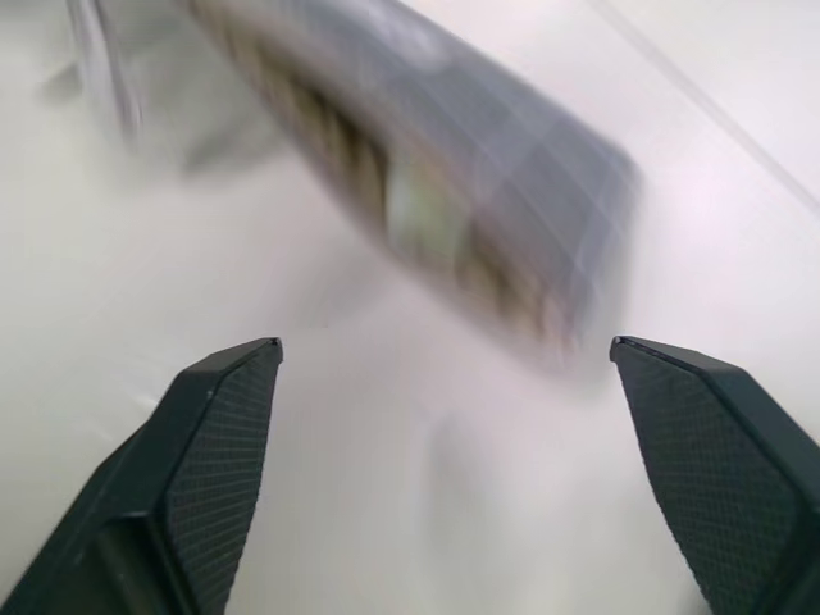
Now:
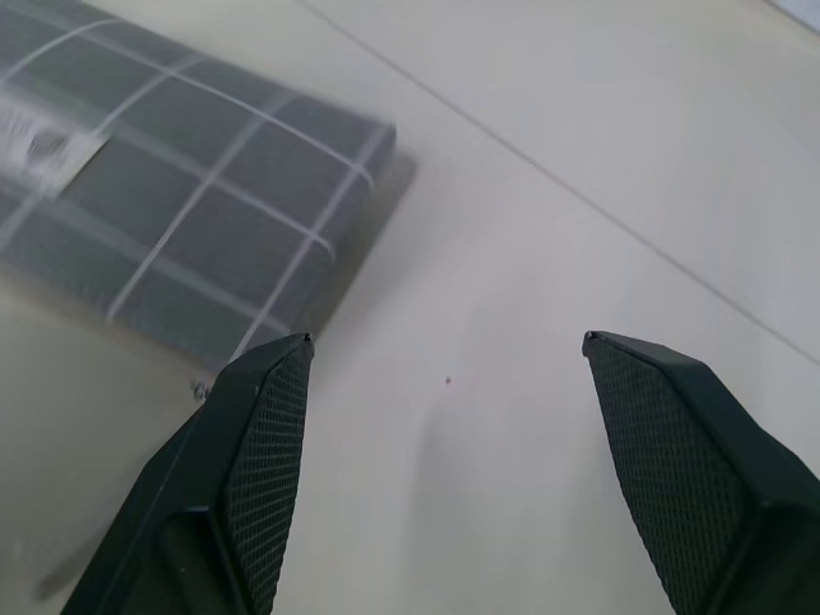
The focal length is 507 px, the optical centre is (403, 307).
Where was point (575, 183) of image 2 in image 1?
[813, 195]
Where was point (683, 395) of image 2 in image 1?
on the gripper
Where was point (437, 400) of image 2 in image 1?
hidden
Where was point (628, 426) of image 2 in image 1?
on the gripper
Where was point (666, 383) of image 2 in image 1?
on the gripper
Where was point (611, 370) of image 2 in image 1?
on the gripper
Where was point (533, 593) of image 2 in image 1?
hidden
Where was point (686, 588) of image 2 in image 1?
on the gripper
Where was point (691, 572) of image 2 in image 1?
on the gripper
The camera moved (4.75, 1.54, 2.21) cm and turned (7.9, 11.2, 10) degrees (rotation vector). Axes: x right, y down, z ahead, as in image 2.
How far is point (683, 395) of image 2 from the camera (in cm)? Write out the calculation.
Match in image 1: it moves with the camera, so can't triangulate
Estimated depth: about 7.0 cm
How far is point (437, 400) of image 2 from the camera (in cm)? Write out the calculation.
Match in image 1: hidden, so can't triangulate
Estimated depth: about 18.1 cm
